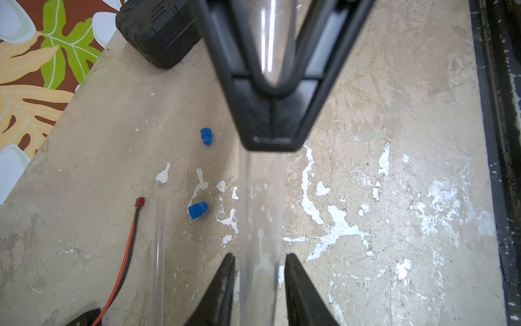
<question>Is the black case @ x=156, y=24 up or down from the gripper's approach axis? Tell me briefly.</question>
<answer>Move up.</answer>
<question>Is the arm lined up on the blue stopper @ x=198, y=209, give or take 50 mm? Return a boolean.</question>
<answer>False</answer>
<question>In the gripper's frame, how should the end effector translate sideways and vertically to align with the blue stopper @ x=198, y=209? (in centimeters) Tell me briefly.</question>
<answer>Move 7.7 cm left and 6.6 cm down.</answer>
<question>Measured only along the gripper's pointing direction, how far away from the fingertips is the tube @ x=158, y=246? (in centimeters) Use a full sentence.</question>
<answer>Only counting the approach direction, the tube @ x=158, y=246 is forward of the fingertip plane by 10.2 cm.</answer>
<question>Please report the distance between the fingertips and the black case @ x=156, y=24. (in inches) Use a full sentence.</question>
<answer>The separation between the fingertips and the black case @ x=156, y=24 measures 14.7 in.</answer>
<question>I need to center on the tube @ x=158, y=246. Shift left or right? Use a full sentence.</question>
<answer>To center on the tube @ x=158, y=246, the arm must translate left.</answer>
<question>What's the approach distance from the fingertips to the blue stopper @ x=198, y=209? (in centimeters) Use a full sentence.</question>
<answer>Moving straight along its axis, the tool tip reaches the level of the blue stopper @ x=198, y=209 after 11.6 cm.</answer>
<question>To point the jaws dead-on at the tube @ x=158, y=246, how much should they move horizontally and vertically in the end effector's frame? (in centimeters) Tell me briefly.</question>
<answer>The gripper should go 13.1 cm left and 11.1 cm down.</answer>
